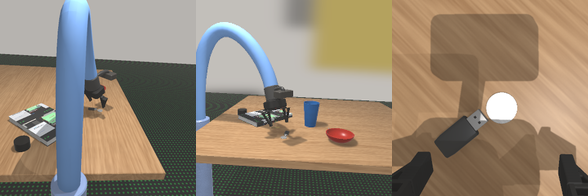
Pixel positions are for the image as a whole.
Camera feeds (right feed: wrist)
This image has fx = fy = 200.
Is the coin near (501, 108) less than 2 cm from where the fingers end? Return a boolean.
False
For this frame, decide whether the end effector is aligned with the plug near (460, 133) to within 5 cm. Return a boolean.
True
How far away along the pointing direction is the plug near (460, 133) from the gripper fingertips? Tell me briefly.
Close to 4.0 cm.
